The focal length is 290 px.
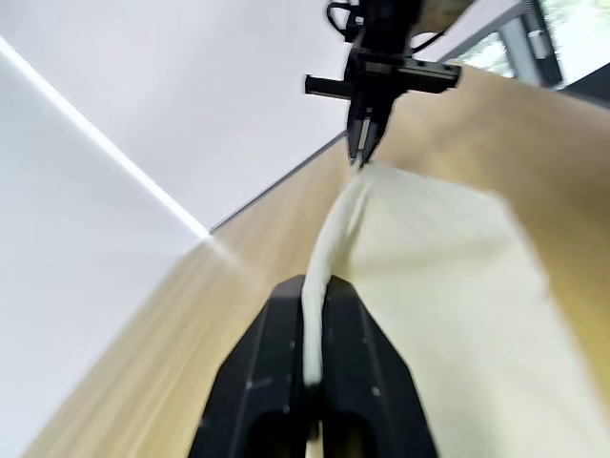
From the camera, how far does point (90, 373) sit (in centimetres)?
61.5

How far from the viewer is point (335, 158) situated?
63.1 centimetres

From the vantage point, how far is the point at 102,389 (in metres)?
0.497

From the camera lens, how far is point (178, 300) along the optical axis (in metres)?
0.606

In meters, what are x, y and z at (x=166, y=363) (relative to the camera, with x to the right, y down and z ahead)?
(-0.205, 0.163, 0.414)

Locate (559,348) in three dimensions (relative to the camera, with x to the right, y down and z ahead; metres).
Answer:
(0.117, 0.047, 0.135)

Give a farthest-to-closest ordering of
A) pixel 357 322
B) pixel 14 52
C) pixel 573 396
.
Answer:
pixel 14 52 → pixel 573 396 → pixel 357 322

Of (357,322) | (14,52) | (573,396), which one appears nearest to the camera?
(357,322)

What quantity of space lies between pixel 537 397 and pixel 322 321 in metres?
0.120

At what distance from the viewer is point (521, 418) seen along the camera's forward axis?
121 millimetres

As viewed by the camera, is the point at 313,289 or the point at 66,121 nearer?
the point at 313,289

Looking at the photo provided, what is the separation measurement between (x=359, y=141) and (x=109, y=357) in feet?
2.207

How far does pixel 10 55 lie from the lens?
0.693 m

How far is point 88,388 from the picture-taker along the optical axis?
1.788 ft

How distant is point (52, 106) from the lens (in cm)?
74.3

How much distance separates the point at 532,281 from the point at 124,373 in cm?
58.1

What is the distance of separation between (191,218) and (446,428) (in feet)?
3.099

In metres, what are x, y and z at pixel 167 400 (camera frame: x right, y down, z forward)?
(-0.167, 0.177, 0.339)

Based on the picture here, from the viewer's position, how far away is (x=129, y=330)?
0.676 m

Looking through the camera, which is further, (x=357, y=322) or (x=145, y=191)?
(x=145, y=191)

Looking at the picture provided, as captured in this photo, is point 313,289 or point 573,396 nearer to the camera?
point 313,289

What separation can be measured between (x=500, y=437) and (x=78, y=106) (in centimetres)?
107.4

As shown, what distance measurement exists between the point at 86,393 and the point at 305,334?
672 millimetres
